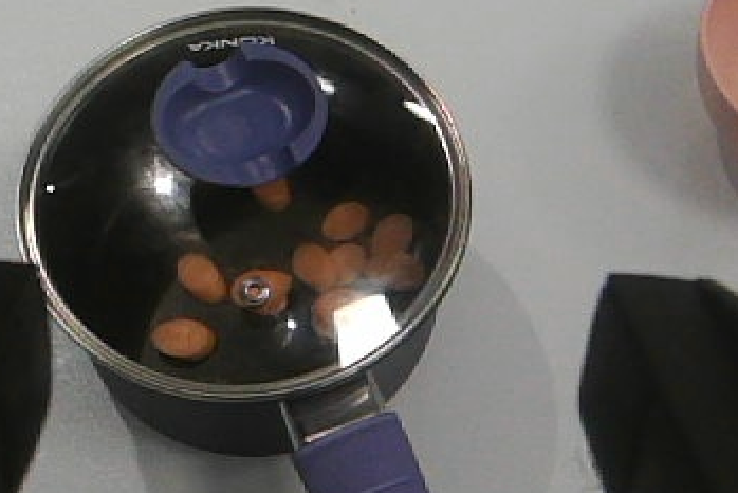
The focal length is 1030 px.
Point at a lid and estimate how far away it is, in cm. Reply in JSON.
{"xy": [248, 183], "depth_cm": 34.5}
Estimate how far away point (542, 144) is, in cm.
50.8
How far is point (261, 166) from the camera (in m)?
0.350
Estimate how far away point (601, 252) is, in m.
0.474
